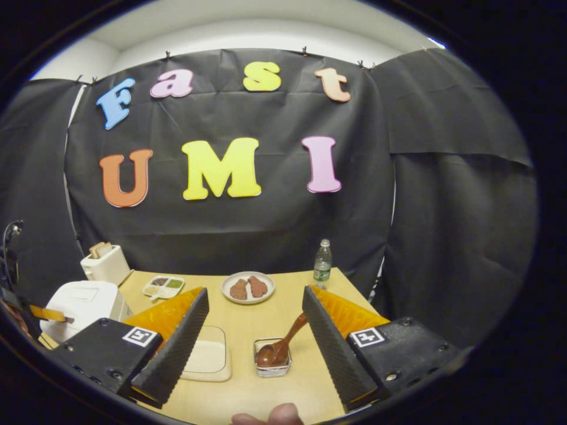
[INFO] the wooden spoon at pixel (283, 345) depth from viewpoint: 0.296 m
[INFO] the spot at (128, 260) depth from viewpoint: 0.700 m
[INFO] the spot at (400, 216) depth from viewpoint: 0.906 m
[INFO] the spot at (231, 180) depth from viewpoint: 0.818 m
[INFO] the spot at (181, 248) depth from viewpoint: 0.782 m
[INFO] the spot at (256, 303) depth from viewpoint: 0.572 m
